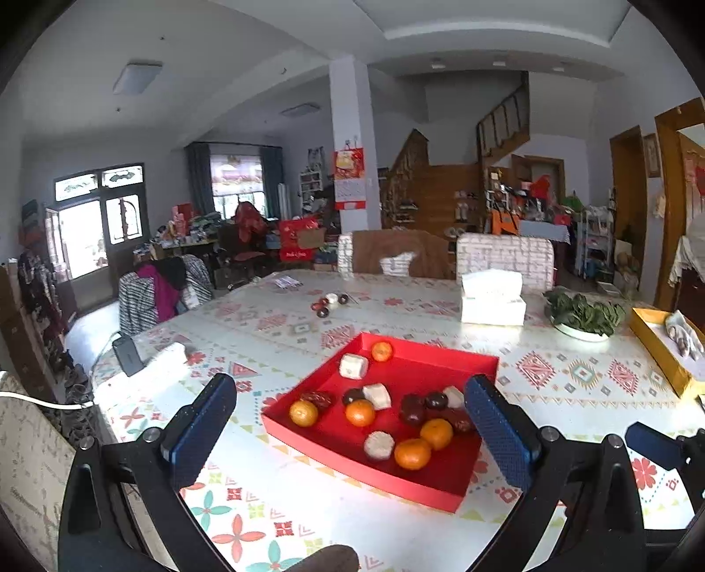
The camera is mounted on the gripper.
Please give distance of the spot at x=232, y=252 from the spot at x=131, y=397.
(1) 963 cm
(2) 339 cm
(3) 572 cm
Answer:
(2)
how far away is the spot at x=247, y=140 from the camera in this shot
(1) 560 cm
(2) 205 cm
(3) 339 cm
Answer:
(1)
Which is at less depth: the spot at x=131, y=397 or the spot at x=245, y=97?
(1) the spot at x=245, y=97
(2) the spot at x=131, y=397
Answer:
(2)
Which would the camera see as farther away: the spot at x=216, y=187 or the spot at x=407, y=142?
(1) the spot at x=216, y=187
(2) the spot at x=407, y=142
Answer:
(1)
what depth is the spot at x=267, y=371 at
(1) 42 cm
(2) 12 cm
(3) 22 cm
Answer:
(1)
Tell me how far it is between the spot at x=267, y=371 and the spot at x=245, y=97.
(1) 668 cm
(2) 258 cm
(3) 415 cm
(4) 1074 cm
Answer:
(3)
What is the true 3D distance from the spot at x=407, y=142 to the spot at x=247, y=140?
(1) 413 cm
(2) 738 cm
Answer:
(1)
